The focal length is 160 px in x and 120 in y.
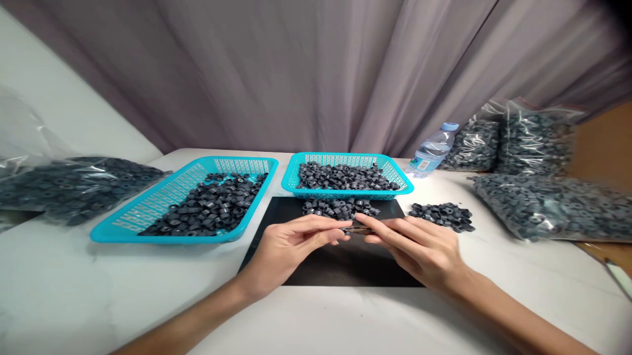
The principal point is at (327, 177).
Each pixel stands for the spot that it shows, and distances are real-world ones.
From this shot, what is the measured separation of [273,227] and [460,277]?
0.22 meters

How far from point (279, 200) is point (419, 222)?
10.91 inches

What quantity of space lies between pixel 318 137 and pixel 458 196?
0.45 metres

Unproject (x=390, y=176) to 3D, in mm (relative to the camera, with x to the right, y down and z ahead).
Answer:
(164, -5, 411)

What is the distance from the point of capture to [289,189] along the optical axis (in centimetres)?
33.0

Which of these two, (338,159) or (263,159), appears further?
(338,159)

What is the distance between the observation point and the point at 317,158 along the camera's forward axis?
1.506 feet

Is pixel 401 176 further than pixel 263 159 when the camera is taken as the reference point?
No

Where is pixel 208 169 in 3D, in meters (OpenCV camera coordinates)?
(-0.312, -0.031, 0.412)

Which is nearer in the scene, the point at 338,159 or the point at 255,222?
the point at 255,222

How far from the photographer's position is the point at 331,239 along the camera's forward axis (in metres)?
0.19

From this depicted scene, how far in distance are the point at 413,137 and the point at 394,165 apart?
18.2 cm

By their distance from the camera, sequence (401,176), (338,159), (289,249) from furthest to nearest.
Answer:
1. (338,159)
2. (401,176)
3. (289,249)

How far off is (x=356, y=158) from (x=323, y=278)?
1.224 ft

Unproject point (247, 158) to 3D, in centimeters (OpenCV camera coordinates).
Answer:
(-21.1, -7.0, 41.4)

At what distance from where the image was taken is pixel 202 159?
0.40 metres

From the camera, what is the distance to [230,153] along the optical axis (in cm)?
55.3

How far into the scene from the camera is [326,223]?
18.9 cm

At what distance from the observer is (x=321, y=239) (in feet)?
0.61

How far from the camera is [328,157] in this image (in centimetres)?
46.2

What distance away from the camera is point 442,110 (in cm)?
42.6

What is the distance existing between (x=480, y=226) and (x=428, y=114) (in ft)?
1.27

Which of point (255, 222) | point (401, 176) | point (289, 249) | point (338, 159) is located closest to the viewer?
point (289, 249)
